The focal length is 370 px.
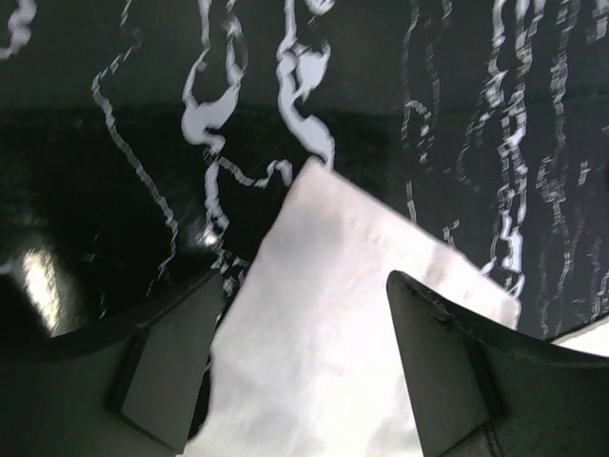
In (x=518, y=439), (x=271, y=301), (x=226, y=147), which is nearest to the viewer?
(x=518, y=439)

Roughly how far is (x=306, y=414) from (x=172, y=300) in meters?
0.115

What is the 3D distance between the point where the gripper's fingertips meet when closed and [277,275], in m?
0.019

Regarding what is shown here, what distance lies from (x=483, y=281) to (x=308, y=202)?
0.134 meters

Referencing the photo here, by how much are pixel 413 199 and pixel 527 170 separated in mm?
94

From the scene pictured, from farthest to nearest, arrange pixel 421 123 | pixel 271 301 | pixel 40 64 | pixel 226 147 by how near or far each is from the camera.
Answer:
pixel 421 123
pixel 271 301
pixel 226 147
pixel 40 64

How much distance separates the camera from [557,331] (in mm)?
281

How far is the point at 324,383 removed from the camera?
18.7 centimetres

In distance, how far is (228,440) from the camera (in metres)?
0.168

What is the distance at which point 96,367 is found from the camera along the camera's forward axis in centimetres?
6.5

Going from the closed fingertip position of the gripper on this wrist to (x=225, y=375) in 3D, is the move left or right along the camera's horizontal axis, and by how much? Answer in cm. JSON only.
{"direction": "left", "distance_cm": 3.4}

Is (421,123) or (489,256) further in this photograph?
(489,256)

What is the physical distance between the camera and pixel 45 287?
4.97 inches

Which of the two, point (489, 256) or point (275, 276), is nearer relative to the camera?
point (275, 276)

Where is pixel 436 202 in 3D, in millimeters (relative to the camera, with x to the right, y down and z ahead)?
(71, -16, 201)

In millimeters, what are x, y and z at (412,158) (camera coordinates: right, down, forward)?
(54, -37, 188)

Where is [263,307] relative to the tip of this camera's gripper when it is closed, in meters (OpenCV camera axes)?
(-0.017, 0.014, 0.015)

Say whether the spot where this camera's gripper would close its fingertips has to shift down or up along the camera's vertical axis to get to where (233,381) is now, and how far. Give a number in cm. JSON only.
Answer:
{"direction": "down", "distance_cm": 4.7}

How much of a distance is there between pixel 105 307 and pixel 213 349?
0.047 meters

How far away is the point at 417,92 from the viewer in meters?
0.182

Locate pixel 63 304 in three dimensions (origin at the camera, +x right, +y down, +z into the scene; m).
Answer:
(-0.086, 0.025, 0.129)

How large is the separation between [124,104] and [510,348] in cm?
13.4

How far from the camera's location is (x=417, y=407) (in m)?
0.111

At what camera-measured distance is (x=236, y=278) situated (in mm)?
157

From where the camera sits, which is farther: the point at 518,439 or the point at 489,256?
the point at 489,256

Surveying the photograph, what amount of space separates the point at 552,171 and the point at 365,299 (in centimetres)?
16.0

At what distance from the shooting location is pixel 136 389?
81 millimetres
